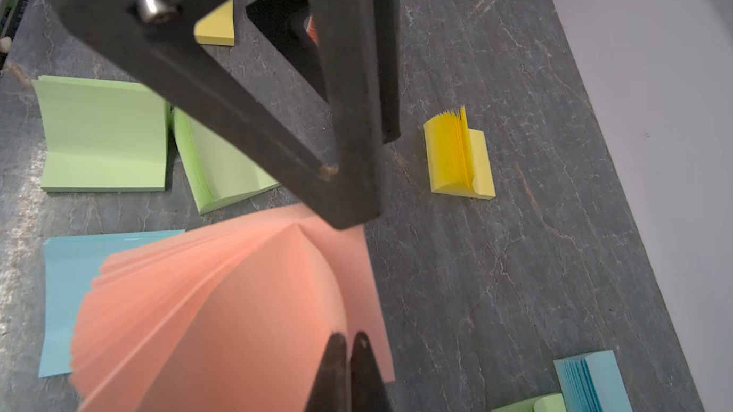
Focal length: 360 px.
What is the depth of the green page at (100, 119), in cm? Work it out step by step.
Real size ≈ 7.4 cm
Edges: (100, 80), (101, 190)
Size in the image = √((101 − 100)² + (190 − 80)²) = 110 px
Distance = focal length × real size ÷ size in the image = 360 × 7.4 ÷ 110 = 24.2 cm
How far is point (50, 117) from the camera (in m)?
0.25
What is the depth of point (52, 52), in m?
0.29
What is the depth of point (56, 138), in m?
0.26
